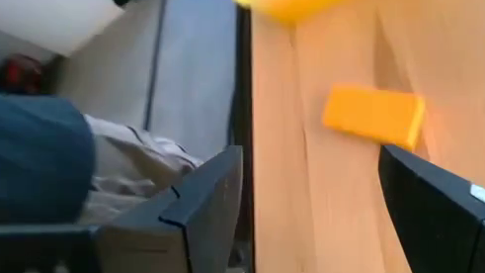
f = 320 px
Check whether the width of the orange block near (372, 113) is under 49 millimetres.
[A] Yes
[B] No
[A]

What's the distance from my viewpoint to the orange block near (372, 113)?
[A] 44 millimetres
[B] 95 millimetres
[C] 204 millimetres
[C]

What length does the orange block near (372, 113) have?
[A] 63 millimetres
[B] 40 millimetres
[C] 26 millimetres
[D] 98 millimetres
[A]

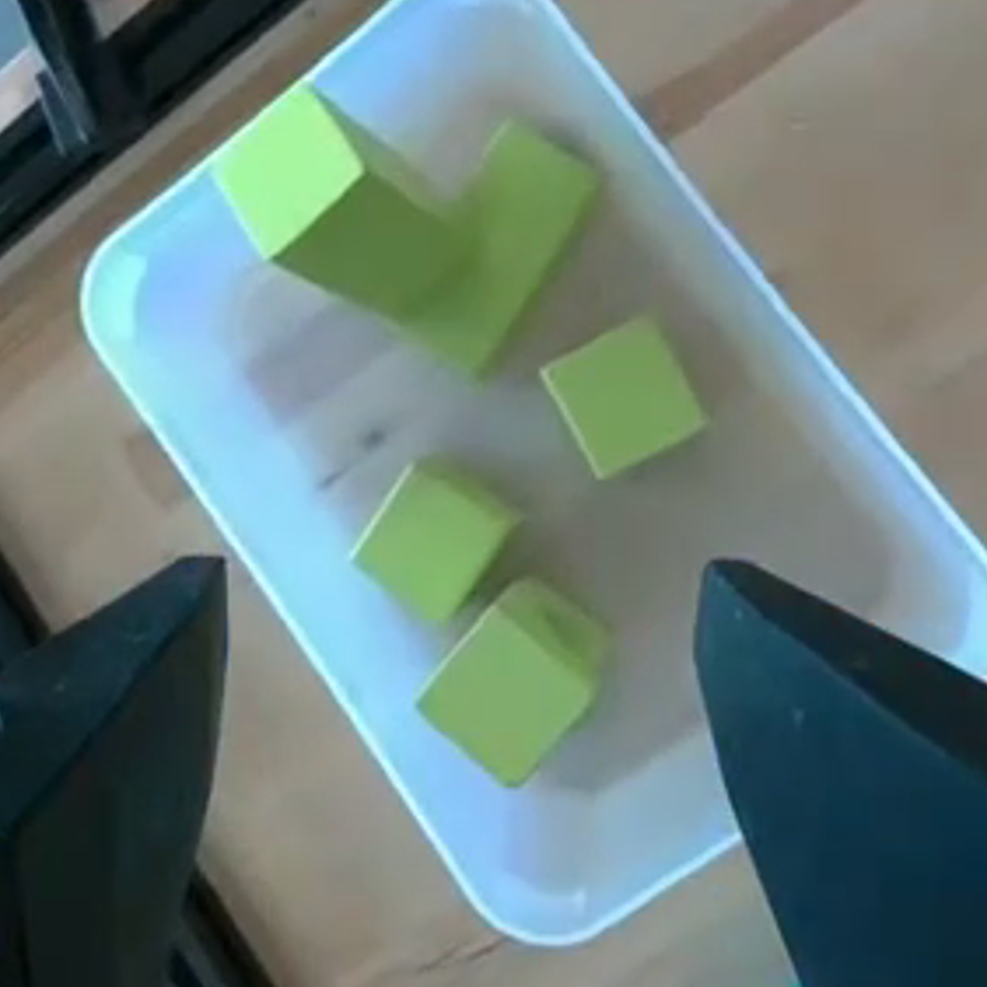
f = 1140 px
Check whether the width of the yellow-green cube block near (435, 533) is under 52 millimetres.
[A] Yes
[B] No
[A]

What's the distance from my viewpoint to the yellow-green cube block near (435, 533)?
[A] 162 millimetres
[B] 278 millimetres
[B]

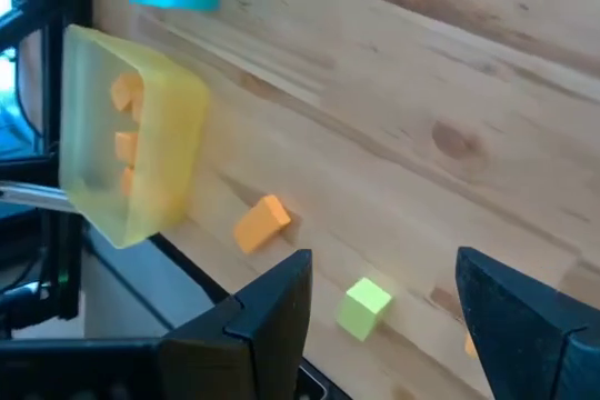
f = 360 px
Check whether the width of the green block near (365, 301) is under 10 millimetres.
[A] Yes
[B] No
[B]

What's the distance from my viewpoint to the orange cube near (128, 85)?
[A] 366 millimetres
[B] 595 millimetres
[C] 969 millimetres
[A]

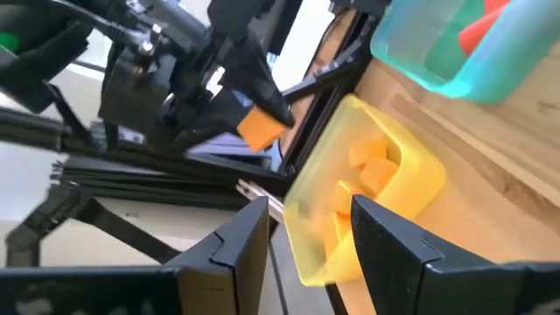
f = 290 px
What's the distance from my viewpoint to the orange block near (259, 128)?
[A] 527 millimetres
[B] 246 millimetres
[B]

